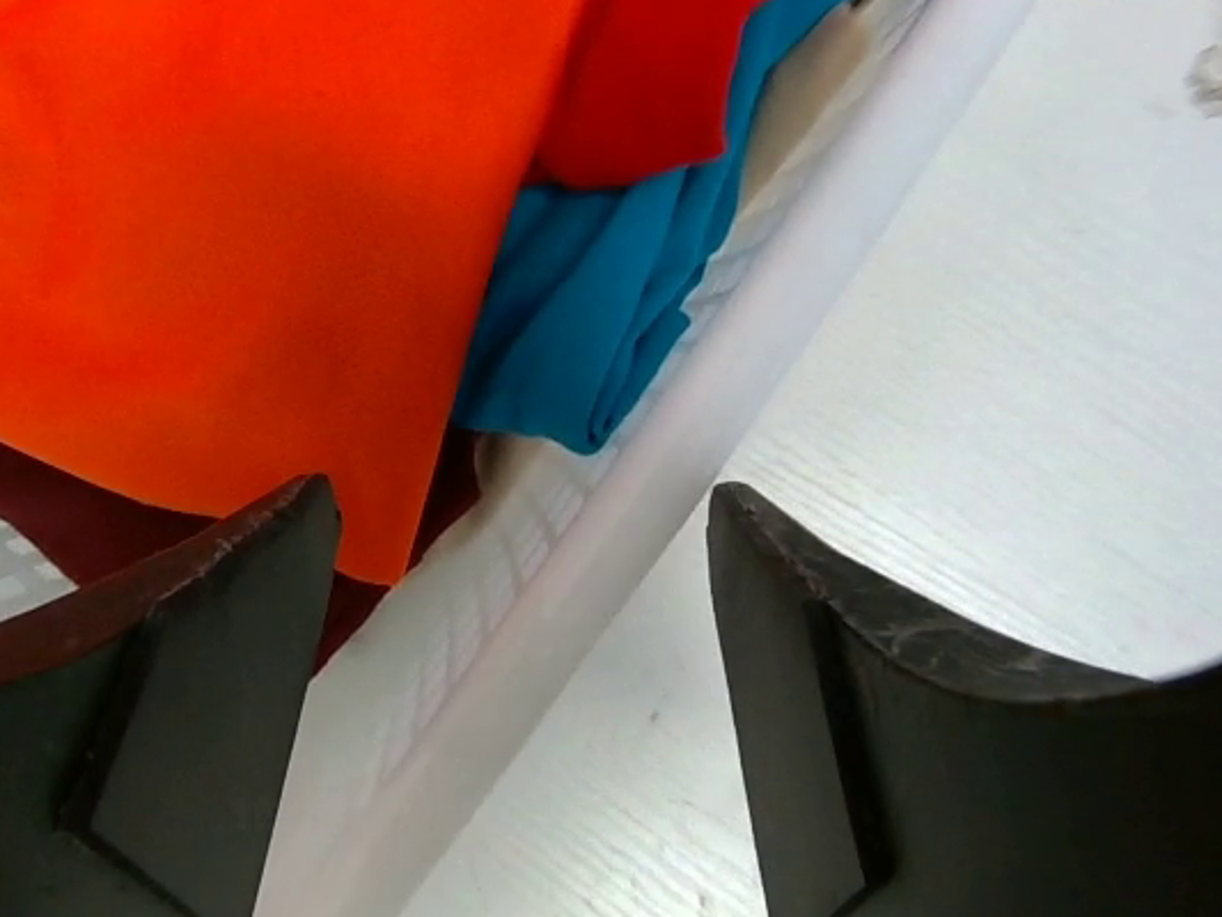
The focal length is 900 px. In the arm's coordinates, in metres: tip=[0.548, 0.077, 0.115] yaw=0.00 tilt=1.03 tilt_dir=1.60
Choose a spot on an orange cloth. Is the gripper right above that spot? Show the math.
Orange cloth: pixel (191, 106)
Spot straight below the gripper: (551, 512)
Gap right in the picture: about -0.060 m
Gap up in the picture: about 0.072 m
Picture right, in the arm's axes = (cos(yaw), sin(yaw)) = (cos(0.00), sin(0.00)) = (1.000, 0.000)
Picture up, in the arm's axes = (-sin(yaw), cos(yaw)) = (0.000, 1.000)
Move = gap right * picture right + gap up * picture up = -0.060 * (1.000, 0.000) + 0.072 * (0.000, 1.000) = (-0.060, 0.072) m
Target = tip + move = (0.548, 0.077) + (-0.060, 0.072) = (0.488, 0.149) m
Distance to move = sqrt((-0.060)^2 + 0.072^2) = 0.094 m
Lined up (within 0.02 m)? 0.094 >= 0.02, so no
